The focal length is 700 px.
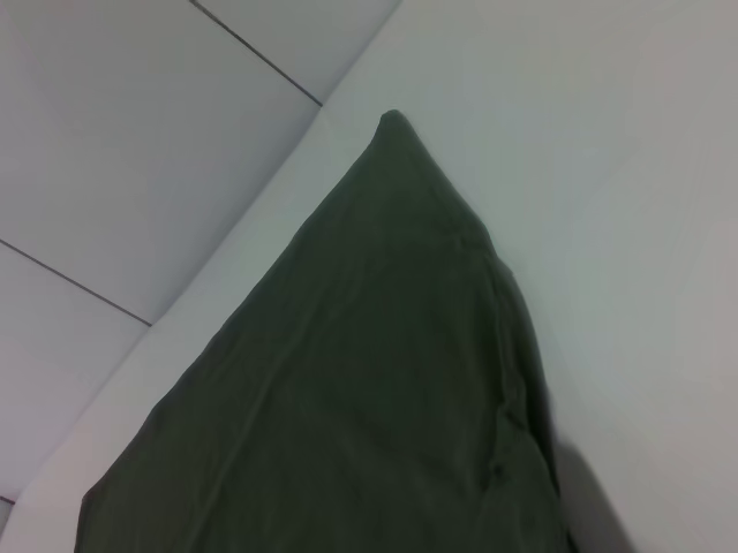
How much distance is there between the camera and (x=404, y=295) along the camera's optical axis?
424 millimetres

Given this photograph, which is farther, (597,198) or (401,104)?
(401,104)

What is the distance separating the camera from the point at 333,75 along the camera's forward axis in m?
0.852

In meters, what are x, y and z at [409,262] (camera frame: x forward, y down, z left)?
(0.443, -0.010, -0.022)

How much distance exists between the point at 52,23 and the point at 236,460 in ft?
1.841

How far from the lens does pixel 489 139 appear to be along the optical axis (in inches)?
17.77

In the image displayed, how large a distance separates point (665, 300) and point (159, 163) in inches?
28.74

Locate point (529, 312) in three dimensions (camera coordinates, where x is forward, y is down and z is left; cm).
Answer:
(32.4, 1.6, -7.1)

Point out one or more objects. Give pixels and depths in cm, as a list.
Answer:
- shirt (345, 403): 41.0 cm

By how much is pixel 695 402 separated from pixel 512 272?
0.136 meters

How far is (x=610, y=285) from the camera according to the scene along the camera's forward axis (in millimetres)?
291

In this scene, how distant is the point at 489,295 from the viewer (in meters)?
0.341

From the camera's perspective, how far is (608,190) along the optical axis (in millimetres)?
325

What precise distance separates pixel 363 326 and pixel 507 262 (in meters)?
0.121

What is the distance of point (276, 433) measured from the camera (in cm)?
46.7

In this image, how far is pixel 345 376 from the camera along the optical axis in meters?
0.430

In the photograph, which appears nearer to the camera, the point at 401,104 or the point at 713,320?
the point at 713,320
